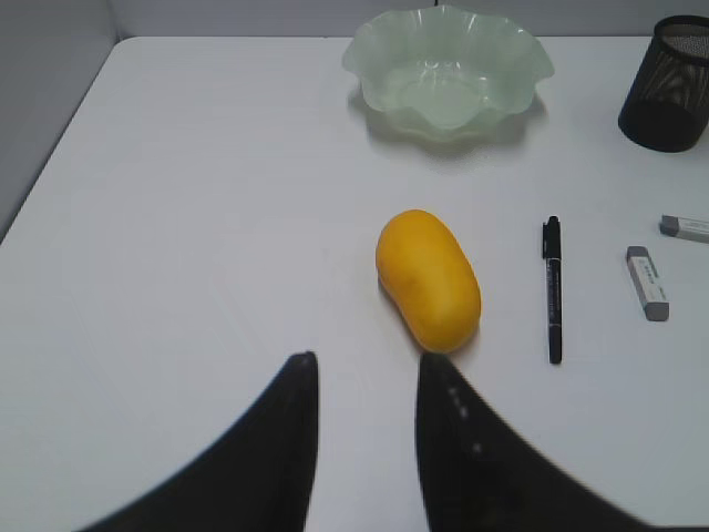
Question: How wide do my fingers need to spread to hold the mango at (427, 274)?
Answer: 60 mm

Question: How long is the mango at (427, 274) from one end to the other?
Answer: 108 mm

Question: In this picture, how far from the camera is the pen holder at (663, 116)?
Answer: 521 mm

Question: I'd like the distance from the camera to the grey-and-white eraser at (644, 272).
Answer: 434 mm

